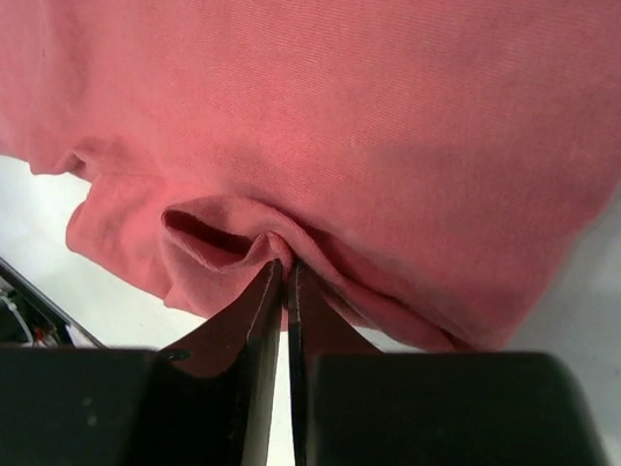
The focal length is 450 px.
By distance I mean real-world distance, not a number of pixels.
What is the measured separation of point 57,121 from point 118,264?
0.076 m

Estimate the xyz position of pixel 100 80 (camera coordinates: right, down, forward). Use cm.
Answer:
(-8.9, -6.5, 18.8)

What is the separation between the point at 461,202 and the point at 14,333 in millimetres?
566

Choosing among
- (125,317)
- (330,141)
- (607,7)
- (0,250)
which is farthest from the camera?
(0,250)

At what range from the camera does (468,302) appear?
4.38 inches

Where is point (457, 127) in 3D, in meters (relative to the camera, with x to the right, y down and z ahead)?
(0.031, -0.023, 0.097)

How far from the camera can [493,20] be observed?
8.3cm

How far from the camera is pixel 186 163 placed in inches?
6.66

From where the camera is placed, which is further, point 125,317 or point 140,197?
point 125,317

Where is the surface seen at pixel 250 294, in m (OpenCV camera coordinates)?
(-0.015, 0.016, 0.117)

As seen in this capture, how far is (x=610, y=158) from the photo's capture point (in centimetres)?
8.2

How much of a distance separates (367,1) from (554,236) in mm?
65

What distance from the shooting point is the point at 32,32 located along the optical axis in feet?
0.710

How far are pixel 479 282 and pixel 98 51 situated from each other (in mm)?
168

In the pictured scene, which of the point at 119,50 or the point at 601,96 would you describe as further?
the point at 119,50

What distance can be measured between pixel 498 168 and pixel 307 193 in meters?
0.055

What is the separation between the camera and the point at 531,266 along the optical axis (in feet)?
0.328

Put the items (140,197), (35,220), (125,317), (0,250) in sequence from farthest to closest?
(0,250) > (35,220) > (125,317) > (140,197)

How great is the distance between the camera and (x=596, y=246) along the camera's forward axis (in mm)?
93

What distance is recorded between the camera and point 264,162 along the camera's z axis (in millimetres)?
140

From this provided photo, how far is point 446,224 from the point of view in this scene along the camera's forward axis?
108 millimetres

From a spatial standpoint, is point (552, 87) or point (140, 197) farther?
point (140, 197)

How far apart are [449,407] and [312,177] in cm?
10.1
